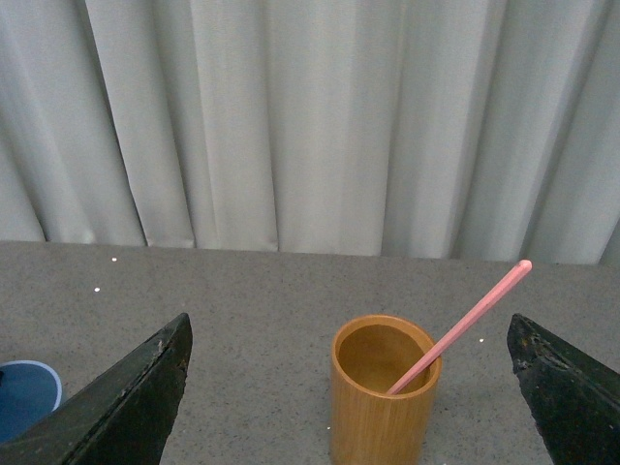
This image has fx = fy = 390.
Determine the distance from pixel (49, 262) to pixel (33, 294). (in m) Around 0.082 m.
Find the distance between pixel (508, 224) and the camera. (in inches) Around 23.6 in.
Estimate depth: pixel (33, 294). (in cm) Around 54.2 cm.
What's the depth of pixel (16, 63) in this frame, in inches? Around 20.4 in.
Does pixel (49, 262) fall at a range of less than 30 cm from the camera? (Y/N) N.
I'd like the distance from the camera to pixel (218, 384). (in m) Around 0.413 m.
